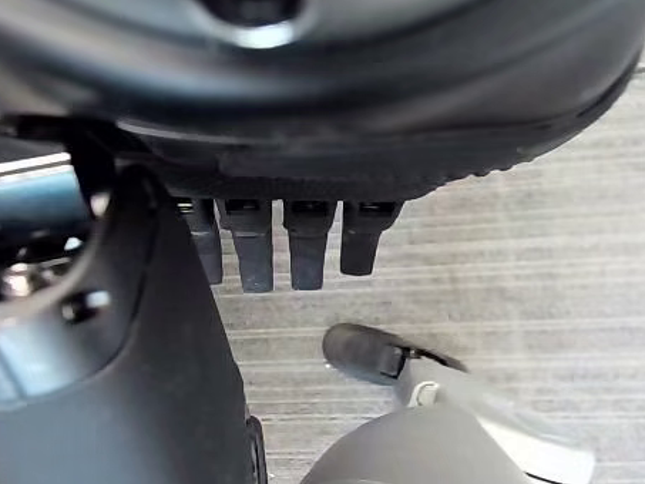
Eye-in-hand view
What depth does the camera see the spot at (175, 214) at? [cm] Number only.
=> 6.8
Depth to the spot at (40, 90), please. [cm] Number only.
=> 4.8
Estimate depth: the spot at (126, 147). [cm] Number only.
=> 6.1
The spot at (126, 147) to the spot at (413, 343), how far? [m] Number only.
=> 0.587
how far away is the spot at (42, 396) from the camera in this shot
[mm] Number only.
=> 47
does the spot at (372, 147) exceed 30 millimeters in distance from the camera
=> Yes.
